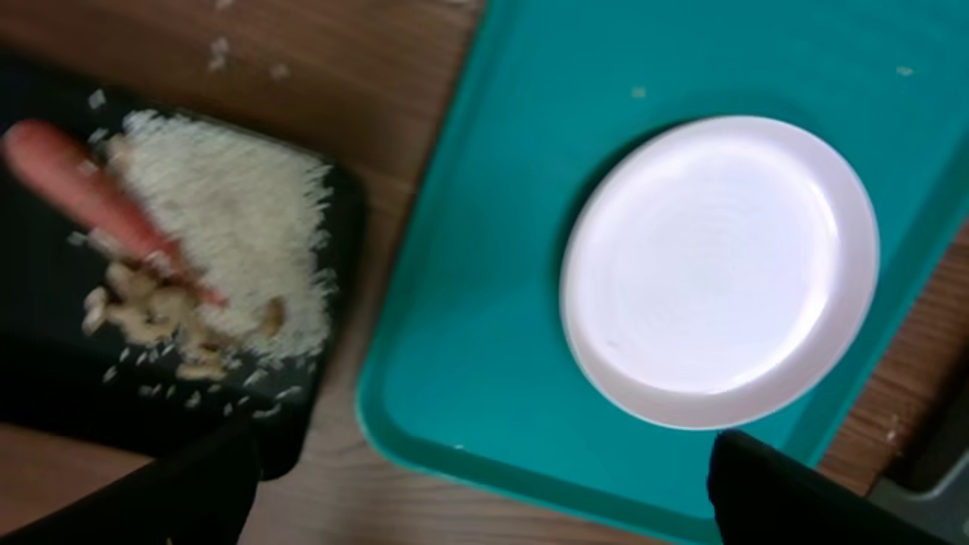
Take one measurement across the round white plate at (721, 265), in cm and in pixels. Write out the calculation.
Actual size ≈ 19.6 cm
Opposite edges: (563, 272), (877, 272)
Size in the image = 877 - 563 = 314 px
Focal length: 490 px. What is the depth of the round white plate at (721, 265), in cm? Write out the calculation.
Distance = focal length · actual size / size in the image = 490 · 19.6 / 314 = 30.6 cm
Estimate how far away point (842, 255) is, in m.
0.299
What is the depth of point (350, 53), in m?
0.259
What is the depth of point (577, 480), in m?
0.332
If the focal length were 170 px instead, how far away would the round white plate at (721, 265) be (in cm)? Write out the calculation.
Distance = focal length · actual size / size in the image = 170 · 19.6 / 314 = 10.6 cm
